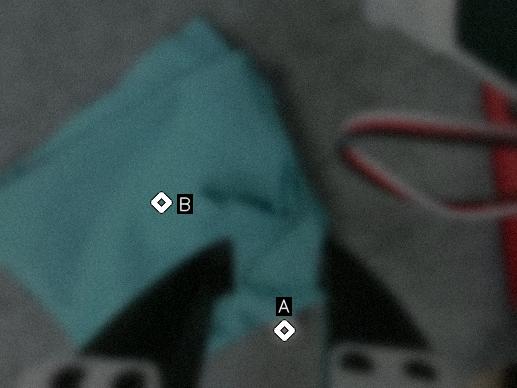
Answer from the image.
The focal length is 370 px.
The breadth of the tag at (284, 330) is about 1.5 centimeters.
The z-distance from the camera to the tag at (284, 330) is 22.0 centimeters.
